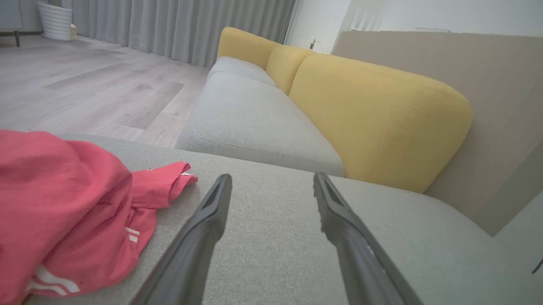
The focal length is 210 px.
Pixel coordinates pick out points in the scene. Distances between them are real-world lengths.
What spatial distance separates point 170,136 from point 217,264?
112.6 cm

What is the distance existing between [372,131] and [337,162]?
0.156 meters

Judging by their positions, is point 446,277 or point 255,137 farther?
point 255,137

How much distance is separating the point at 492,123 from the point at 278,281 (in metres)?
0.848

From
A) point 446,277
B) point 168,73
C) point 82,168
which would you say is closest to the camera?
point 82,168

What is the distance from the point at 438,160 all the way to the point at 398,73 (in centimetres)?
32.8

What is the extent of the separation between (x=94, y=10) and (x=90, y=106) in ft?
9.065

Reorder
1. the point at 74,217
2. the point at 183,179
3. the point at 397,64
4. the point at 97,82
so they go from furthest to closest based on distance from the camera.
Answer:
the point at 97,82, the point at 397,64, the point at 183,179, the point at 74,217

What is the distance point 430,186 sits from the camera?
2.581ft

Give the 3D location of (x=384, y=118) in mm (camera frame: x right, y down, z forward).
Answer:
(362, -139, 660)

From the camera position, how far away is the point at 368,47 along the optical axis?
1.311 meters

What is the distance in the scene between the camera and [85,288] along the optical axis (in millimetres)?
165

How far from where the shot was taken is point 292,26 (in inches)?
119.41

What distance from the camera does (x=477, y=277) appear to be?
338 millimetres

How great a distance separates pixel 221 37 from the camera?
253.3cm

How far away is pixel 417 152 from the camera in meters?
0.652

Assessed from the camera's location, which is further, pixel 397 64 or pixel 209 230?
pixel 397 64

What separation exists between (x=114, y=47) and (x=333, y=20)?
9.581ft

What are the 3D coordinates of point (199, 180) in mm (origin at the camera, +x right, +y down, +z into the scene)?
(-120, 31, 342)

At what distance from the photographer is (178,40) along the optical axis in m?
3.108

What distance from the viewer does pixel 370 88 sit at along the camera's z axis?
0.763 m

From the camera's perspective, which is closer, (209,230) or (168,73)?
(209,230)

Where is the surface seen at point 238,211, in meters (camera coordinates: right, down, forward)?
(-0.049, 0.073, 0.304)
